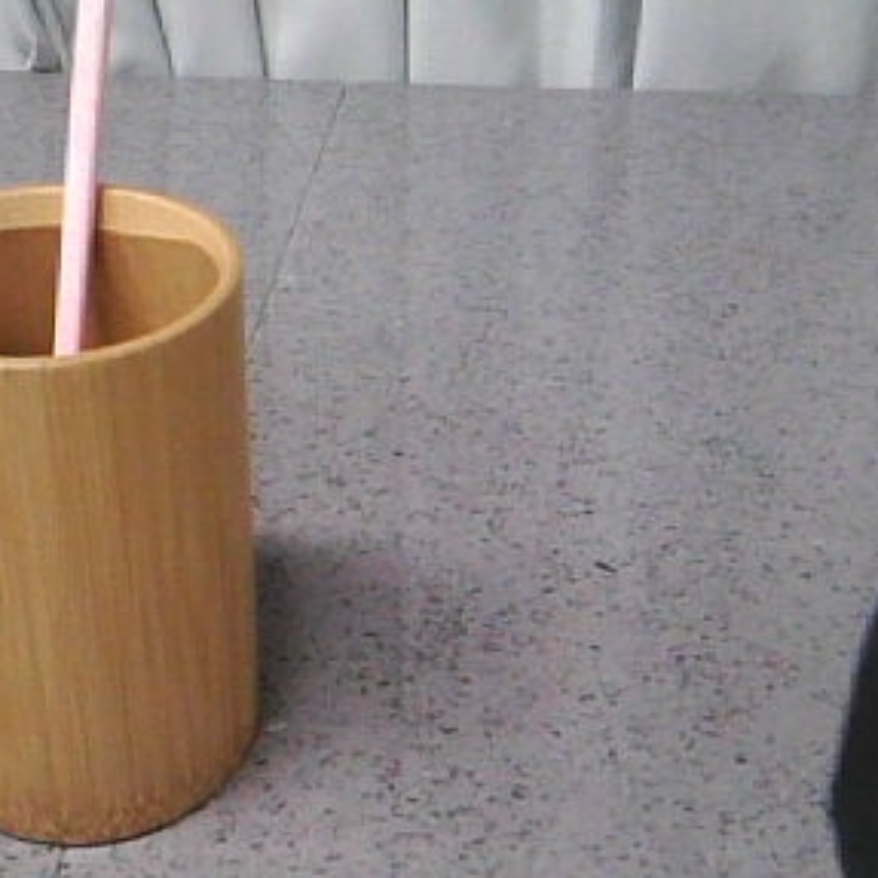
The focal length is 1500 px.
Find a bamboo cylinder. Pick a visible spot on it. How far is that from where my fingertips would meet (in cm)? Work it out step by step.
Where the fingertips would meet: pixel (340, 769), depth ≈ 11.7 cm
Bamboo cylinder: pixel (71, 491), depth ≈ 29.3 cm
Forward = object depth − fingertip depth = 29.3 − 11.7 = 17.6 cm
Right of the fingertips ≈ -4.8 cm
Down from the fingertips ≈ -0.6 cm
Distance = √(forward² + right² + down²) = √(17.6² + (-4.8)² + (-0.6)²) = 18.3 cm
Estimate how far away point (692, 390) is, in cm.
50.1
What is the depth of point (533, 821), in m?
0.349
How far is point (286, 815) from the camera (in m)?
0.353
